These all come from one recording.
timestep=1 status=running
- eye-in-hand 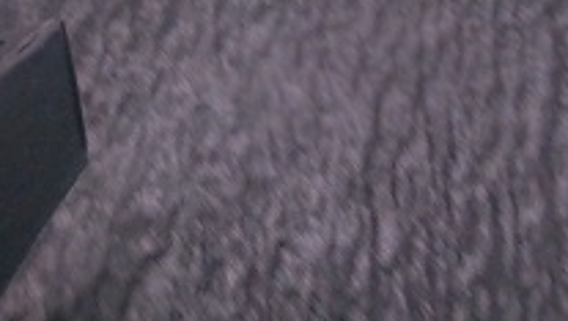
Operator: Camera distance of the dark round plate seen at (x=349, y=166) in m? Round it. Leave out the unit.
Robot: 0.15
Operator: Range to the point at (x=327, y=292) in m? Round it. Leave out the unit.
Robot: 0.14
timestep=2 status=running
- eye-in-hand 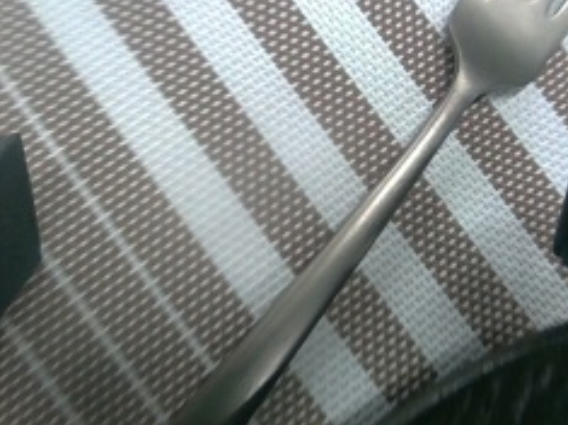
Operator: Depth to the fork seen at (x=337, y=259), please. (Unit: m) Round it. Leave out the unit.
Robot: 0.10
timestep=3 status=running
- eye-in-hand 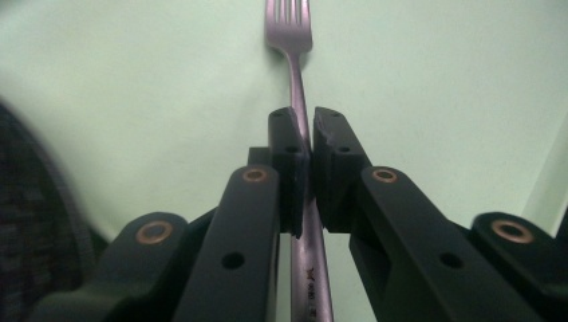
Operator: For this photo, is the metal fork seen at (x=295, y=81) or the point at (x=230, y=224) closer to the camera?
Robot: point at (x=230, y=224)
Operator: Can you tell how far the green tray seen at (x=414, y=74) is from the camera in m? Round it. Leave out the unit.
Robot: 0.17
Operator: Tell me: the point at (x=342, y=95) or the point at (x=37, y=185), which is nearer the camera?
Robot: point at (x=37, y=185)
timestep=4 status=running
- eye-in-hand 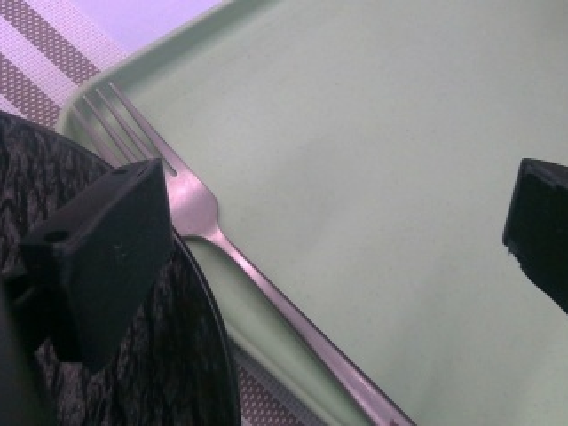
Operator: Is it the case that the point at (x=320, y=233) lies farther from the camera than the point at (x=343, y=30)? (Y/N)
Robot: N
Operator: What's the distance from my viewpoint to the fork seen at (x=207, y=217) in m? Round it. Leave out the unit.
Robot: 0.15
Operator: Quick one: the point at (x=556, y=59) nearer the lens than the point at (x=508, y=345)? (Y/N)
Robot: N
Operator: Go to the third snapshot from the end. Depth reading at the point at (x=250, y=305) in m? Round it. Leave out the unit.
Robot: 0.10
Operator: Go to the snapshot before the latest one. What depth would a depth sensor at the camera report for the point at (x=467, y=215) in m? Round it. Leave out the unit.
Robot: 0.16
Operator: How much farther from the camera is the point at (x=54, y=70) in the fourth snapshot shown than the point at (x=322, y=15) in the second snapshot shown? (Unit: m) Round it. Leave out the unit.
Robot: 0.05
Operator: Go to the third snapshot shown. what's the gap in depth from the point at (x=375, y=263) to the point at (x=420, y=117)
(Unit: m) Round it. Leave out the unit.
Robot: 0.09
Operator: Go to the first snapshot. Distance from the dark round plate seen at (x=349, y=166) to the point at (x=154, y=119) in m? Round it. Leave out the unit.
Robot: 0.05
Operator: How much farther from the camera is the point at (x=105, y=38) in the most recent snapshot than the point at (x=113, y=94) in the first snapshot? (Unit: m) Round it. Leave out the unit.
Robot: 0.03
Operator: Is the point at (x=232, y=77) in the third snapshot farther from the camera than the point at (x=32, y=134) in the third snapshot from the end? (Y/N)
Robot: Y
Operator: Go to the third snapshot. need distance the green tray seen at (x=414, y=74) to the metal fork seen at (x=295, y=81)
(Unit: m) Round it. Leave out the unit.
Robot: 0.07
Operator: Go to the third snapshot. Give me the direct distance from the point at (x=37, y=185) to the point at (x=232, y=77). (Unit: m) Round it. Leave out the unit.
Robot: 0.09
